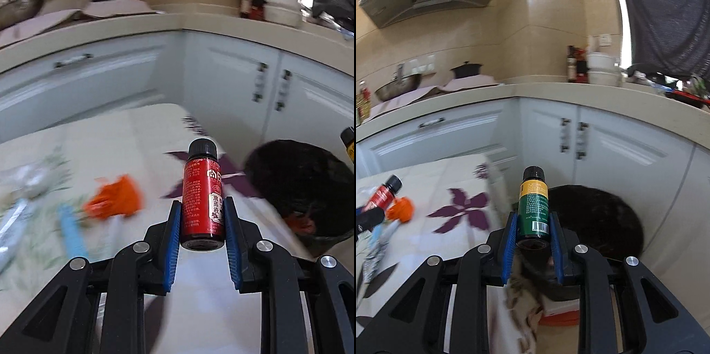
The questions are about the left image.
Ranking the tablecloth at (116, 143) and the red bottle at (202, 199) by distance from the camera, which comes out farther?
the tablecloth
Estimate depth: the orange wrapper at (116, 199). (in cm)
19.3 centimeters
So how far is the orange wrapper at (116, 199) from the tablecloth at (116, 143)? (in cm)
14.0 centimeters
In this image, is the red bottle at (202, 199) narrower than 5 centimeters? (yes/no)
yes
